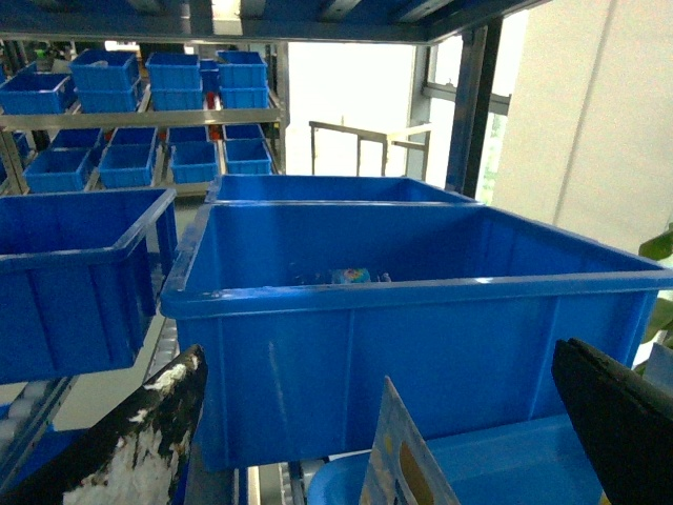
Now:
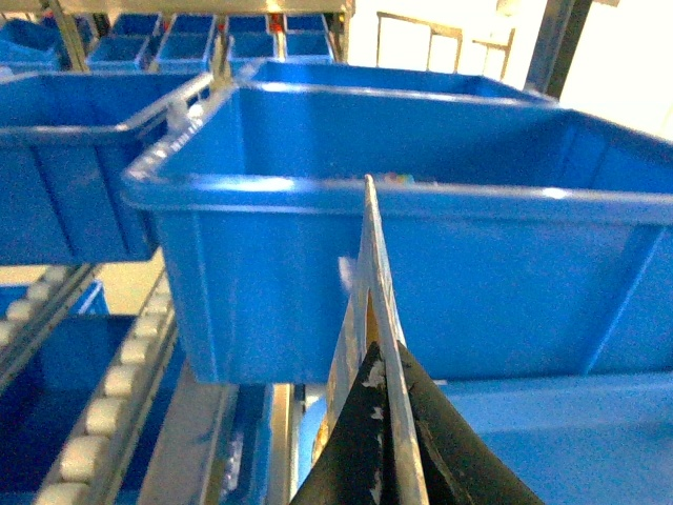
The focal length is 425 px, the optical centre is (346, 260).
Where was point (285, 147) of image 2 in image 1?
[254, 253]
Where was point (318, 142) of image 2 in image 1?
[282, 247]
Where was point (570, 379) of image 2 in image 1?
[517, 425]
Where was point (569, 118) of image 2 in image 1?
[484, 213]
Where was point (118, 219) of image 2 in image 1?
[104, 330]
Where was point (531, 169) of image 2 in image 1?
[461, 256]
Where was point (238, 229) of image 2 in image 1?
[253, 331]
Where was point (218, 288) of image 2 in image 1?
[234, 380]
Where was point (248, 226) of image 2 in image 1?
[261, 328]
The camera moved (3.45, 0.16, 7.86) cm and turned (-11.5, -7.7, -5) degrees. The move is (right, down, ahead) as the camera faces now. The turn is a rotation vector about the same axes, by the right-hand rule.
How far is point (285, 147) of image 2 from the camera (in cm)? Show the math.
Same point in image 1: (254, 253)
Lens distortion: small
Corrected for the turn = (254, 253) rotated by (11.5, 7.7, 5) degrees = (316, 162)
Disparity in x = 316 - 285 = 31 px
Pixels from centre = 316 - 346 = -30 px
Depth = (focal length · move right - pixels from centre · move ahead) / disparity = (425 · 3.45 - (-30) · 7.86) / 31 = (1466.25 - (-235.8)) / 31 = 1702.05 / 31 = 54.9 cm
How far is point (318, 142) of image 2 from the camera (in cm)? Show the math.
Same point in image 1: (282, 247)
Lens distortion: small
Corrected for the turn = (282, 247) rotated by (11.5, 7.7, 5) degrees = (344, 157)
Disparity in x = 344 - 318 = 26 px
Pixels from centre = 344 - 346 = -2 px
Depth = (focal length · move right - pixels from centre · move ahead) / disparity = (425 · 3.45 - (-2) · 7.86) / 26 = (1466.25 - (-15.72)) / 26 = 1481.97 / 26 = 57.0 cm
